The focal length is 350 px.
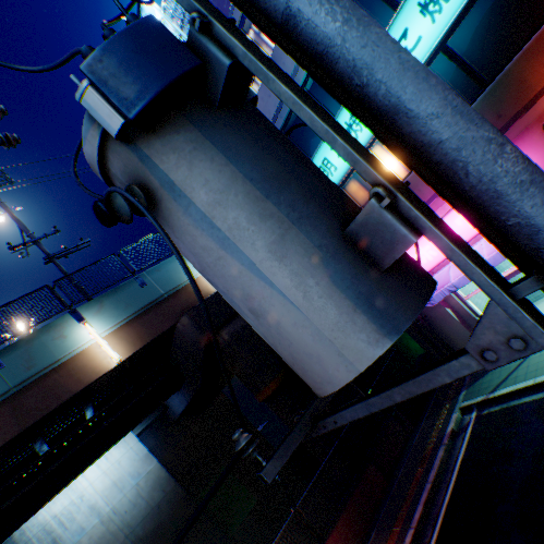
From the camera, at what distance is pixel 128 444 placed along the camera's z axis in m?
18.7

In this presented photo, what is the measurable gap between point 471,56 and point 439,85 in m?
10.4

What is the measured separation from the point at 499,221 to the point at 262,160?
92 centimetres

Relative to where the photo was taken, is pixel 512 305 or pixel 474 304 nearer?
pixel 512 305

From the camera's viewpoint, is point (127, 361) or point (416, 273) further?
point (127, 361)

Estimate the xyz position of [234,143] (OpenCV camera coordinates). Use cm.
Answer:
(-15, -53, 149)

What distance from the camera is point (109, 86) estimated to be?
1379mm

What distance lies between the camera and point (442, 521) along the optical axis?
835 centimetres

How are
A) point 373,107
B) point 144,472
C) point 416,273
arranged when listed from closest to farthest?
point 373,107 < point 416,273 < point 144,472

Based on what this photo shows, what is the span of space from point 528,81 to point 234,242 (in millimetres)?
9867

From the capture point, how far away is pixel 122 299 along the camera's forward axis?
13721 millimetres

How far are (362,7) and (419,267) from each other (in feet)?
37.6

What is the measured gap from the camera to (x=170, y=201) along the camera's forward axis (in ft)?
5.06

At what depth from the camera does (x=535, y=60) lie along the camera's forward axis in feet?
25.1

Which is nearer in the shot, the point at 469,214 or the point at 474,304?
the point at 469,214

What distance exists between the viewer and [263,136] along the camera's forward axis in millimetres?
1547

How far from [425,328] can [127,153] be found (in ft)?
41.9

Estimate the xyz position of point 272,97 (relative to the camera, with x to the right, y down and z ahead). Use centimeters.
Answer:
(4, -607, 1246)

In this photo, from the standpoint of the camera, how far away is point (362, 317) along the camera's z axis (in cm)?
132

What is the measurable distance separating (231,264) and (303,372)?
0.57 meters

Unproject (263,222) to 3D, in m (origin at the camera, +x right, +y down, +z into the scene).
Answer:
(-0.03, -0.19, 1.41)

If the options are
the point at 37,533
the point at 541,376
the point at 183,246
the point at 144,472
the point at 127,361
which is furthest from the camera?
the point at 144,472

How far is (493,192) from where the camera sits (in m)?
0.99
